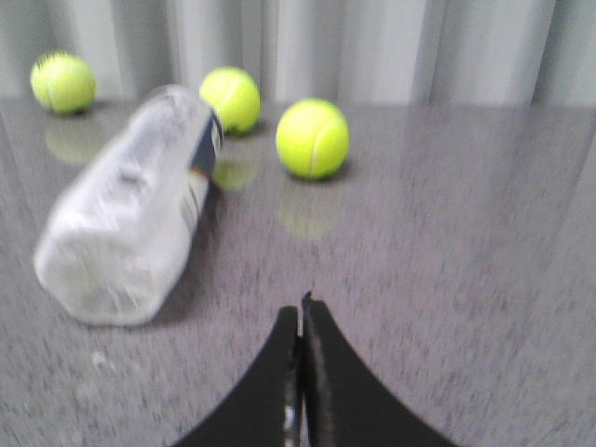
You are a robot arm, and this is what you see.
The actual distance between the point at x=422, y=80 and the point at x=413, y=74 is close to 2.6 centimeters.
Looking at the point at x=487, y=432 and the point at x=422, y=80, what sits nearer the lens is the point at x=487, y=432.
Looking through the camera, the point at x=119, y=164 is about 26.8 centimeters away.
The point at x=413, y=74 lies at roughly 63.0 centimeters from the camera.
